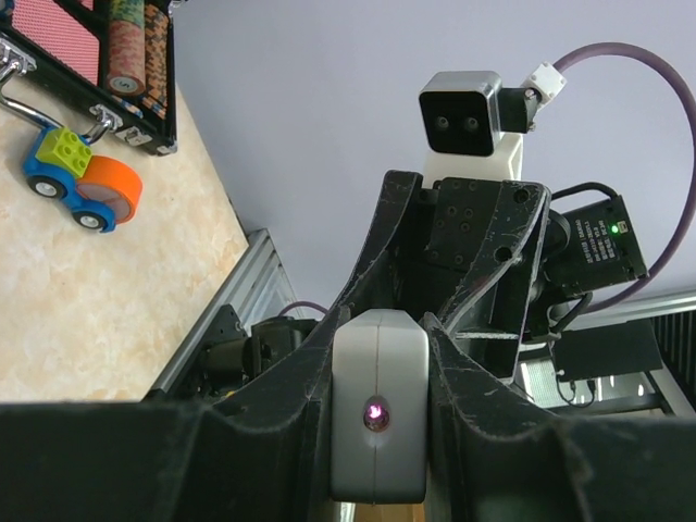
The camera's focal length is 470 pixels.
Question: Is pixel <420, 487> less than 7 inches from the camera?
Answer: Yep.

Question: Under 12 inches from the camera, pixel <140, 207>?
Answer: Nope.

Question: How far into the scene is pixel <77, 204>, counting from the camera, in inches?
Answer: Approximately 17 inches.

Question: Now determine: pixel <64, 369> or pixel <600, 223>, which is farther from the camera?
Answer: Pixel <64, 369> is farther.

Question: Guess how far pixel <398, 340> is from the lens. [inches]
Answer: 4 inches, roughly.

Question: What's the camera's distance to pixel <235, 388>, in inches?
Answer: Approximately 22 inches.

